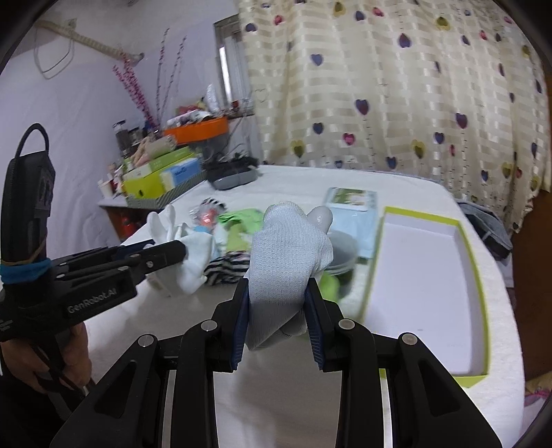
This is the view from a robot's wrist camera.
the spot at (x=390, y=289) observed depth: 0.229 meters
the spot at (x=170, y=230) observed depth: 0.173 meters
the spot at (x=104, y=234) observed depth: 0.935 meters
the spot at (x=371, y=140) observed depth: 0.687 meters
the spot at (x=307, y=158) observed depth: 0.764 meters
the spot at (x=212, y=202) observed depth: 0.415 meters
